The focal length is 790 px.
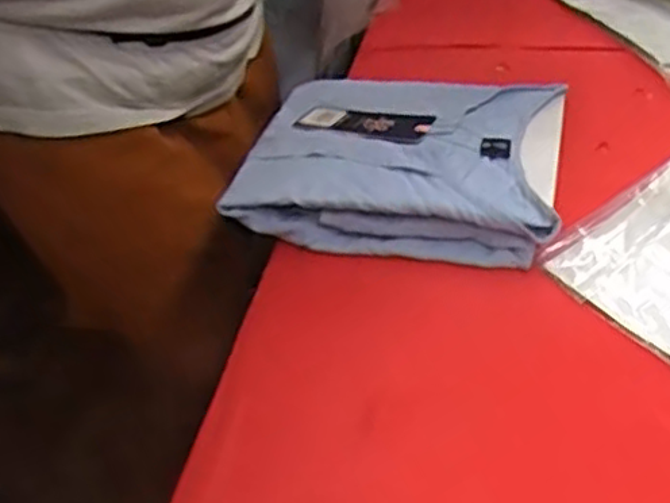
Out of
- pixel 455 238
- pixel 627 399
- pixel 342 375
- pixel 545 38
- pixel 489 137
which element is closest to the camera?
pixel 627 399

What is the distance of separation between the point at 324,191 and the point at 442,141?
0.384 ft

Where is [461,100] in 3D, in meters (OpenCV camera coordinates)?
(0.116, -0.138, 0.717)

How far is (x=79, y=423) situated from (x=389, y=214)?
122.0 centimetres

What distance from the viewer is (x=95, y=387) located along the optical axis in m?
1.63

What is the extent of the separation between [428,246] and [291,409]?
16.6cm

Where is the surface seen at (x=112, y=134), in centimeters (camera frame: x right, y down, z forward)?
(-20.3, -10.8, 77.2)

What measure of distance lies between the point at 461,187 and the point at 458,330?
0.12 meters

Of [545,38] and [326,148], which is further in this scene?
[545,38]

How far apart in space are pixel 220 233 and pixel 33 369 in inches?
37.89

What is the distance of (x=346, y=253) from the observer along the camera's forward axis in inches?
24.55

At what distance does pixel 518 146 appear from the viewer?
641 millimetres

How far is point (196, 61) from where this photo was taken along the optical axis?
0.80 m

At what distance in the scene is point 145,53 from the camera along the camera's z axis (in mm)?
773

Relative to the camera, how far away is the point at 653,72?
75.5cm

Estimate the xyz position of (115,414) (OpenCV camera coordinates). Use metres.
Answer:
(-0.423, 0.319, 1.614)

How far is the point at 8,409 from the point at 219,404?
4.154 ft

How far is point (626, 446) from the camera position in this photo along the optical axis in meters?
0.45

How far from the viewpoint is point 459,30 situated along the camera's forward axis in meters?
0.92

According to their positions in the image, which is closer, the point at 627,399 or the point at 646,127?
the point at 627,399

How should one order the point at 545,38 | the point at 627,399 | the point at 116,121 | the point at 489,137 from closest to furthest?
the point at 627,399 < the point at 489,137 < the point at 116,121 < the point at 545,38

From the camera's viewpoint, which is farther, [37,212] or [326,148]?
[37,212]

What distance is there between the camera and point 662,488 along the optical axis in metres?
0.43
